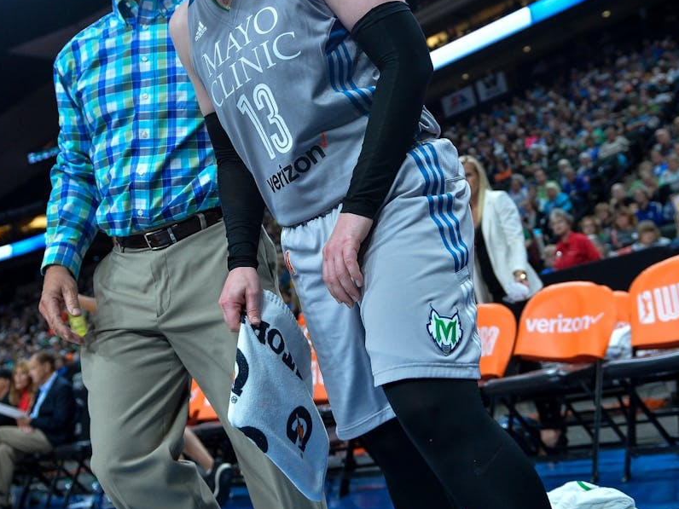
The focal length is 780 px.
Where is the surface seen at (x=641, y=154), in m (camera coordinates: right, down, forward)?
(4.65, -1.54, 11.89)

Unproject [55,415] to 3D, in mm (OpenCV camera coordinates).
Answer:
(-2261, 1280, 6352)

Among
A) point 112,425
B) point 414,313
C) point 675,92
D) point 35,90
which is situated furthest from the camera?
point 35,90

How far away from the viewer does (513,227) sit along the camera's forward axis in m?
4.63

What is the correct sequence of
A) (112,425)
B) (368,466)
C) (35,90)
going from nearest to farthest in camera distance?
(112,425) → (368,466) → (35,90)

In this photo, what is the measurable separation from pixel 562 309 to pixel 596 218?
21.1 ft

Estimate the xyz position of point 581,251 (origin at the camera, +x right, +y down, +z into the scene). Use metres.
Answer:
(2.14, -0.03, 6.88)

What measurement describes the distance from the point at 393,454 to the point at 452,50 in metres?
14.9

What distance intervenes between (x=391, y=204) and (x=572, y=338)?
2.47m

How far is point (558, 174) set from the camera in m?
13.0

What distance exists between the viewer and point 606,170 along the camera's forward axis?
11.6m

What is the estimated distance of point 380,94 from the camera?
1.28 meters

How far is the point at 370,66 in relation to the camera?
1424 millimetres

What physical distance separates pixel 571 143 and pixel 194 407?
9.90m

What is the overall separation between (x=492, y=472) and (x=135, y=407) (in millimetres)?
922

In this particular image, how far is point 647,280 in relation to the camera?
141 inches

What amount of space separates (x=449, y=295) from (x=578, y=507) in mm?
729

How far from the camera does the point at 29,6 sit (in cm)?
1733

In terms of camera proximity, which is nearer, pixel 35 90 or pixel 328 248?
pixel 328 248

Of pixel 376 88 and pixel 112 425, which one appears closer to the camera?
pixel 376 88

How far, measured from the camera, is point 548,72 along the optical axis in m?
17.0

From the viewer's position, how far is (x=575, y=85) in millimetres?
15416

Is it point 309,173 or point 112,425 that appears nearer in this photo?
point 309,173
